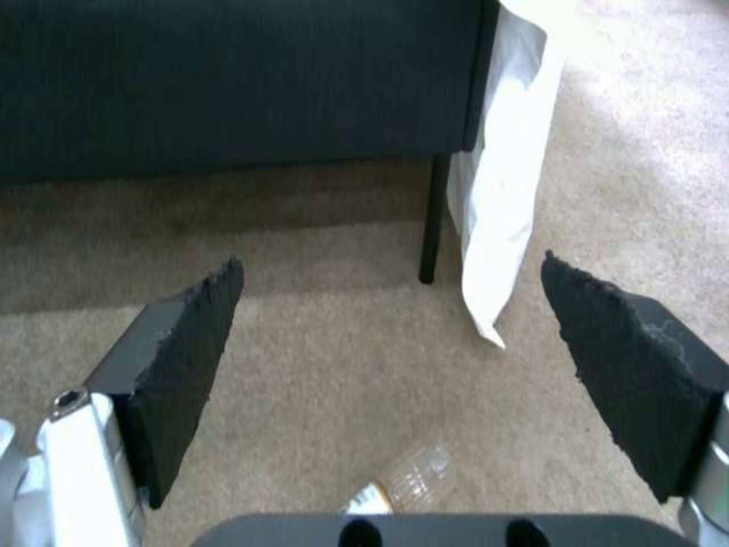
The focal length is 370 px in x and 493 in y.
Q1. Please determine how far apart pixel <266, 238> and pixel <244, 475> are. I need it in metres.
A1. About 0.322 m.

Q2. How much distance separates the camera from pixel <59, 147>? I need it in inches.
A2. About 16.1 in.

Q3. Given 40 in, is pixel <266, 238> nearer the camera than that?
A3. Yes.

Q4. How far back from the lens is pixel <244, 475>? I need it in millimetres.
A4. About 441 mm.

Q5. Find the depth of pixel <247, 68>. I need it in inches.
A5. About 15.1 in.

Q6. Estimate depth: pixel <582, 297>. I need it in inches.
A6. About 4.0 in.

